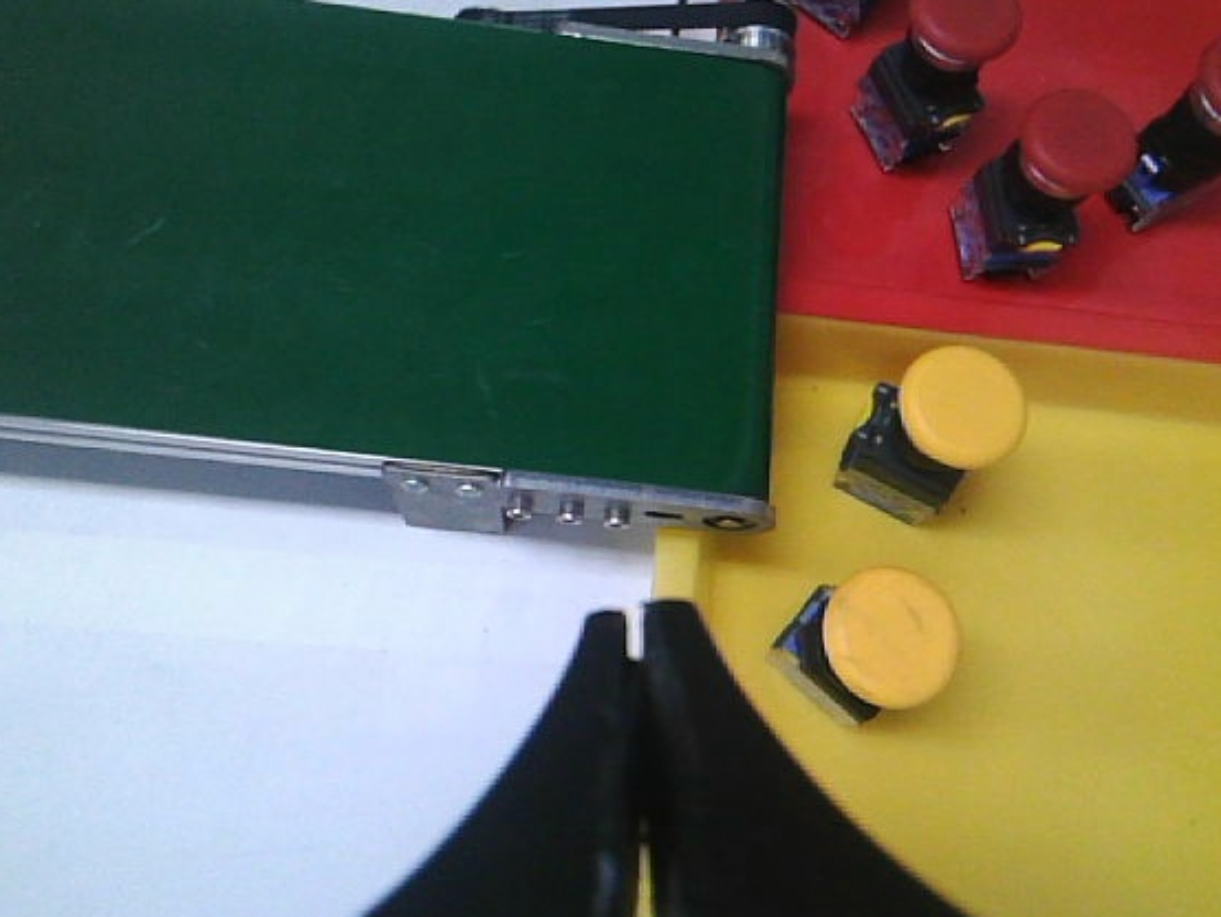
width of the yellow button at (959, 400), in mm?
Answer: Close to 37 mm.
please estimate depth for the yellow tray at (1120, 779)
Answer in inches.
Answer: The depth is 14.2 in.
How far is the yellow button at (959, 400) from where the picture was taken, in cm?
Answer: About 31.9 cm from the camera.
